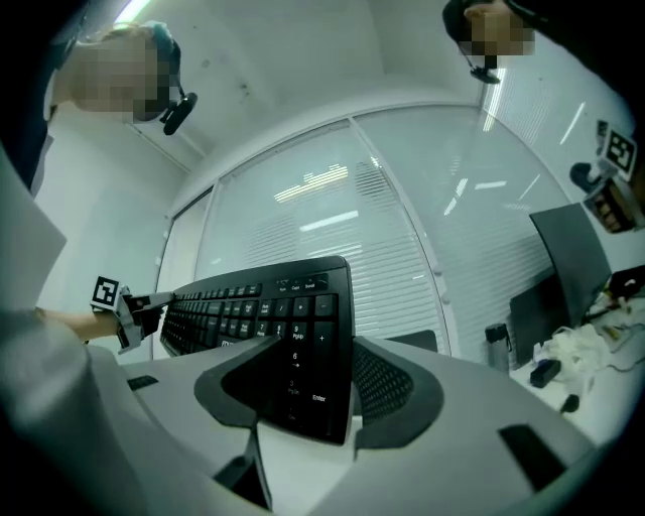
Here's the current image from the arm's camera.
1. closer one? the spot at column 186, row 246 / the spot at column 367, row 157
(1) the spot at column 186, row 246
(2) the spot at column 367, row 157
(2)
2. Can you see whether the spot at column 287, row 125 or the spot at column 346, row 149 is farther from the camera?
(1) the spot at column 346, row 149
(2) the spot at column 287, row 125
(2)
3. Which is nearest the camera out of the spot at column 320, row 178 and the spot at column 332, row 246?
(1) the spot at column 320, row 178
(2) the spot at column 332, row 246
(2)
4. Compute the depth of the spot at column 283, row 195 in camera coordinates.
(1) 49.6cm
(2) 79.1cm
(3) 31.1cm
(4) 19.5cm
(2)
5. Find the distance between the spot at column 283, row 195 and the spot at column 186, row 246.
(1) 102.7cm
(2) 47.1cm
(3) 21.6cm
(1)
6. Checking: how far is the spot at column 287, row 125 from the spot at column 320, row 178?
(1) 185.8cm
(2) 90.8cm
(3) 44.4cm
(4) 380.1cm
(2)
